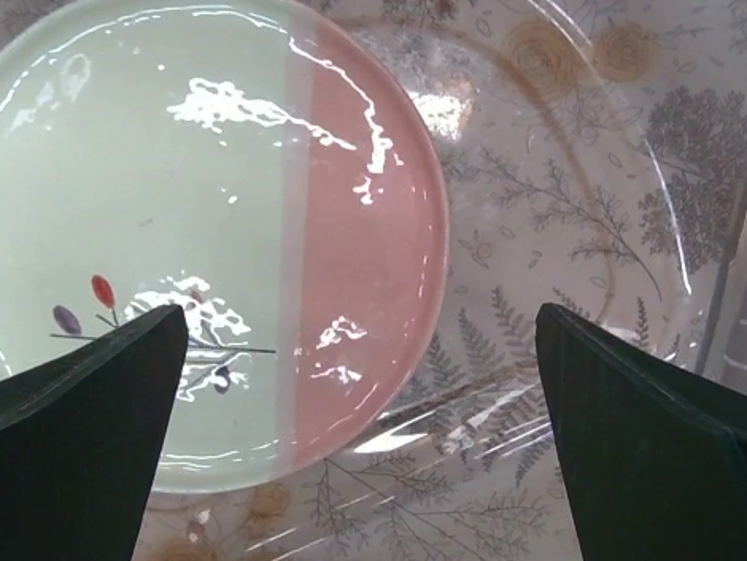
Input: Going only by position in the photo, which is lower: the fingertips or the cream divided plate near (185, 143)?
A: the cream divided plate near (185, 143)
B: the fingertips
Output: B
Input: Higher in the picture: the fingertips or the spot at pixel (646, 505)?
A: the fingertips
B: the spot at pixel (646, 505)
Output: A
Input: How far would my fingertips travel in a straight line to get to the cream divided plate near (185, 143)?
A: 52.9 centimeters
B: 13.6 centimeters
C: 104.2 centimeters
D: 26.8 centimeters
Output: B
